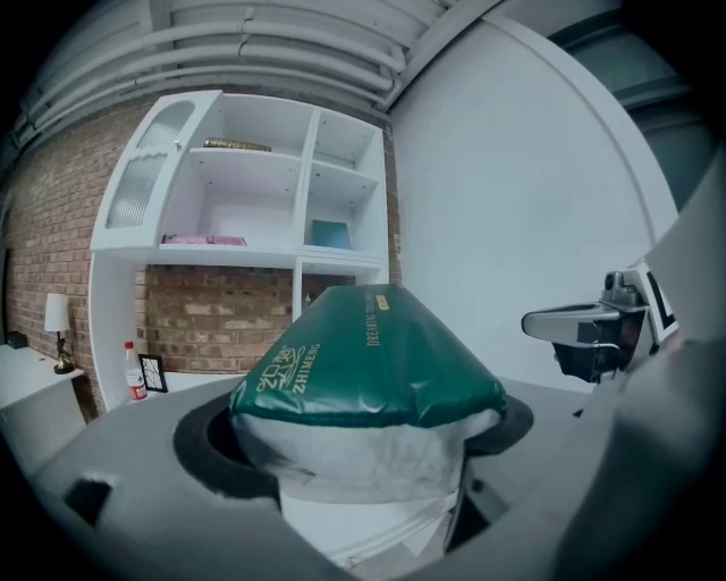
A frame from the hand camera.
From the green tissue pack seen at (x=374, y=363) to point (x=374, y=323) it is 3.5 cm.
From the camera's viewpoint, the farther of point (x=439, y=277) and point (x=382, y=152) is point (x=439, y=277).
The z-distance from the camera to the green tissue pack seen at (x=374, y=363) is 6.8 cm.
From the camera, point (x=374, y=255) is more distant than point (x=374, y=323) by 45.7 cm.
